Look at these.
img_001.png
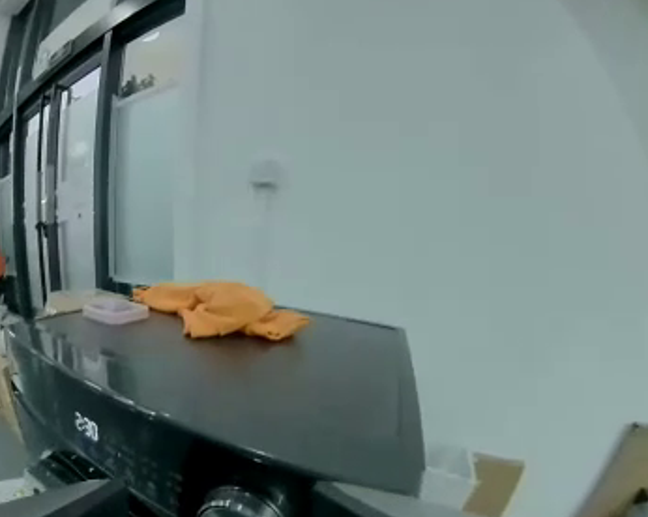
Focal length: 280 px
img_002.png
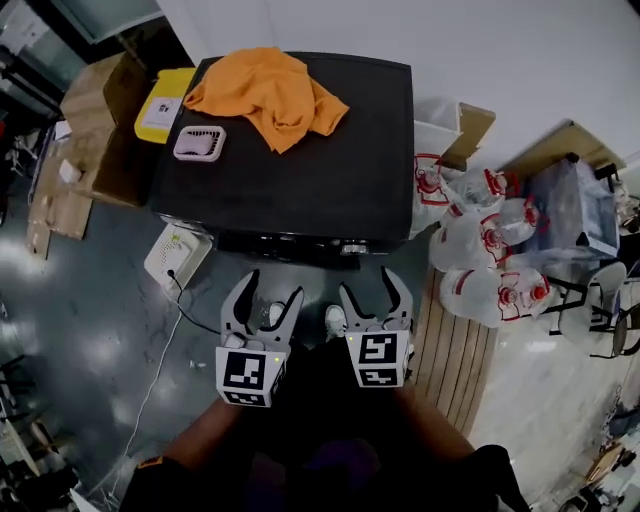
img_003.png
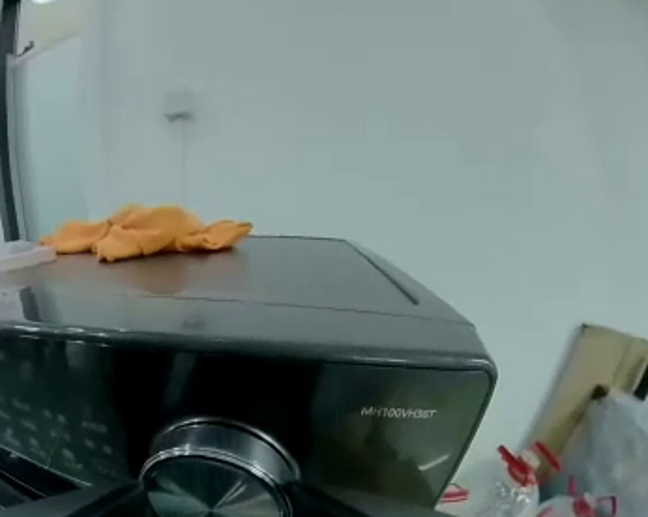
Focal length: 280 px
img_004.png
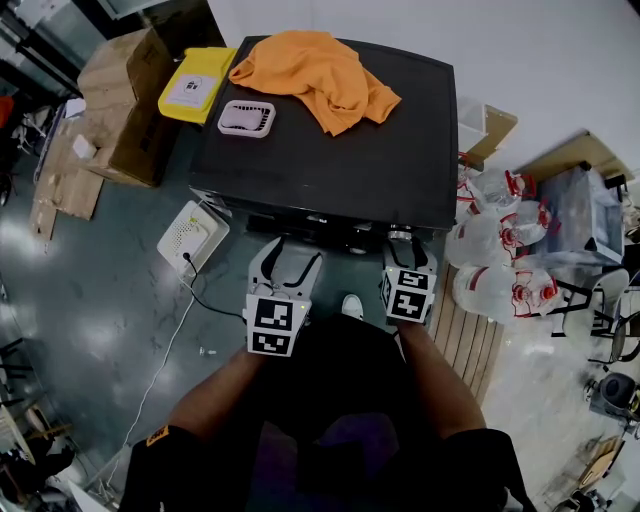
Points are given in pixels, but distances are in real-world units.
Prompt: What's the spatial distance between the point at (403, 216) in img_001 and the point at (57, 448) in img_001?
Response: 955 millimetres

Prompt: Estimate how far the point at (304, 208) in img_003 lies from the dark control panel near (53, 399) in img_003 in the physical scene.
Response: 798 millimetres

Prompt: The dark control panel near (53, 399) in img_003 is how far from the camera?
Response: 78 millimetres

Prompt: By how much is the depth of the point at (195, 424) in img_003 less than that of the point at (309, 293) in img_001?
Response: 859 millimetres

